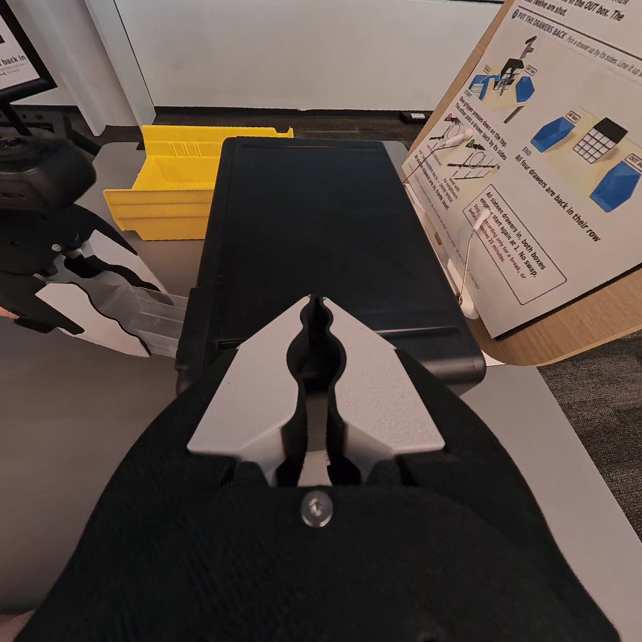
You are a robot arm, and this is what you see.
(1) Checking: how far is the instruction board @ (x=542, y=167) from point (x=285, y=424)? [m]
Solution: about 0.290 m
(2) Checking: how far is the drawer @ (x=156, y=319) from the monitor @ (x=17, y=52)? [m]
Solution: about 0.887 m
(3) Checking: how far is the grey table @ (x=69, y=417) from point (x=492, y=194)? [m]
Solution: about 0.518 m
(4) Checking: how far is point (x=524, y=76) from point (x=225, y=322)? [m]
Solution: about 0.341 m
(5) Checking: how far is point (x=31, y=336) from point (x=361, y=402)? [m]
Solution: about 0.498 m
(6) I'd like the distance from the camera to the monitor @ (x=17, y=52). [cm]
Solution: about 63.5 cm
